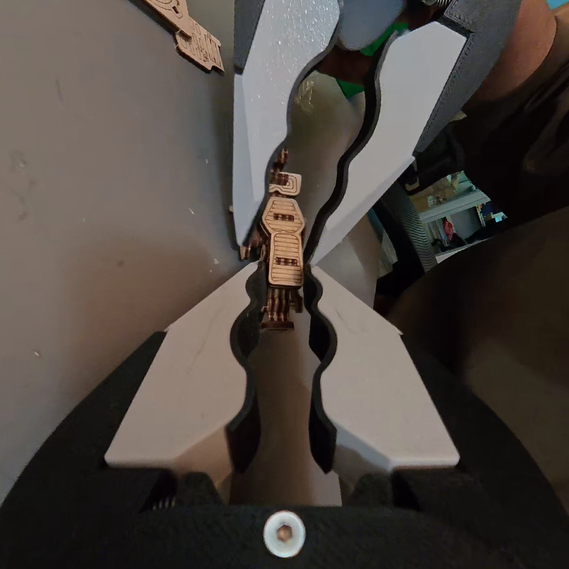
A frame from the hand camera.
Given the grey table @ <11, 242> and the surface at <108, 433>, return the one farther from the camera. the grey table @ <11, 242>
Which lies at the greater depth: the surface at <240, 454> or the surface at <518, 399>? the surface at <518, 399>
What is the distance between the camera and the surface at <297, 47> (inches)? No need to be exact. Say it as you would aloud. five inches
